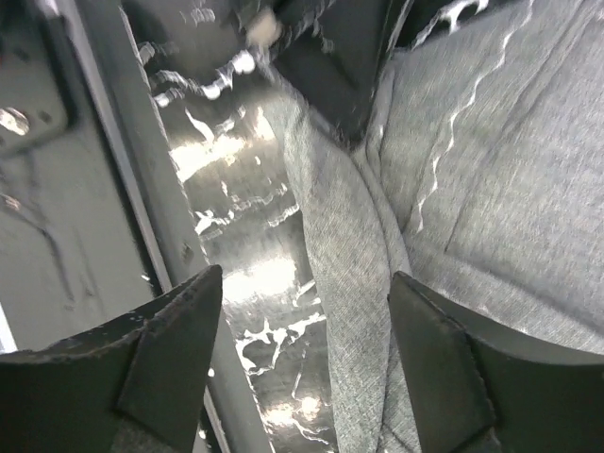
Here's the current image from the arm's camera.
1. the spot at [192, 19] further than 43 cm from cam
No.
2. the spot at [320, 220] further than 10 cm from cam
Yes.
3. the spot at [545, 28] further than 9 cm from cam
Yes.
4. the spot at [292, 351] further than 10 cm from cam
Yes.
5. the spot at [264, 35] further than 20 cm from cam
No.
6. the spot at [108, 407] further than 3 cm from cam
Yes.
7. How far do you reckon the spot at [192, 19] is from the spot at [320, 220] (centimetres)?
14.6 cm.
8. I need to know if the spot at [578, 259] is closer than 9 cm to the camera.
No.
